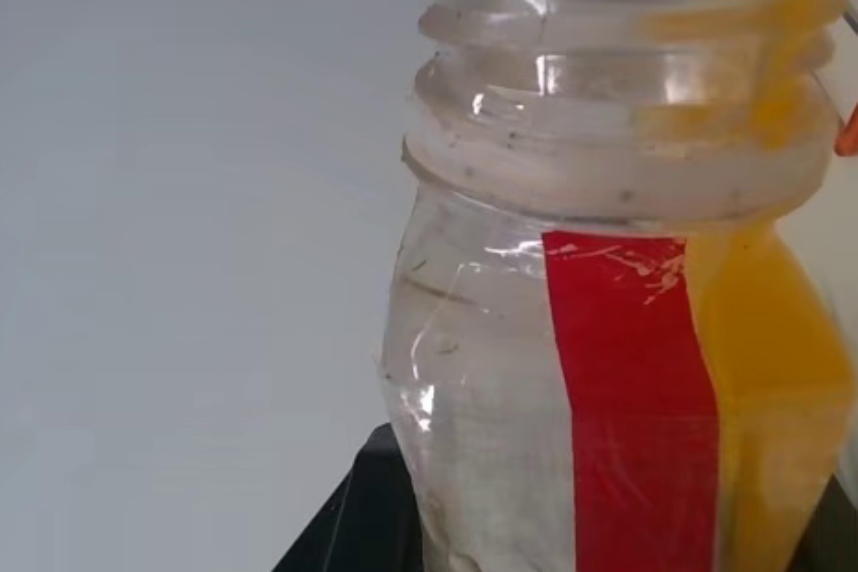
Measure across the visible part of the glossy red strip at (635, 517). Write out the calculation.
Real size ~ 1.2 cm
Edge pixels: (577, 520), (715, 514)
Apparent size = sqrt((715 - 577)**2 + (520 - 514)**2) = 138 px
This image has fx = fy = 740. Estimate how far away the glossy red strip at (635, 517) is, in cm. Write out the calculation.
Depth = focal length * real size / apparent size = 740 * 1.2 / 138 = 6.4 cm
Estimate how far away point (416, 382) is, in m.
0.07
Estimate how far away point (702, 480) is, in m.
0.06
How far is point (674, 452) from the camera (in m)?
0.06
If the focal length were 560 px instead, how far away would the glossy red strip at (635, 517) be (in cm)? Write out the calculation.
Depth = focal length * real size / apparent size = 560 * 1.2 / 138 = 4.9 cm
